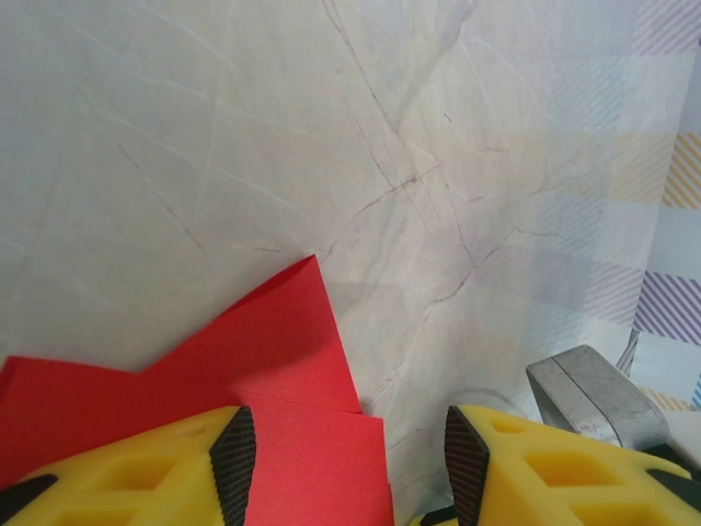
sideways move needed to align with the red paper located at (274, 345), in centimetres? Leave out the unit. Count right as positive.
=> -1.6
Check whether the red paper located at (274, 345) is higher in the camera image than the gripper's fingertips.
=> yes
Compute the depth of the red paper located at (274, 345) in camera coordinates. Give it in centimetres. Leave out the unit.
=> 9.5
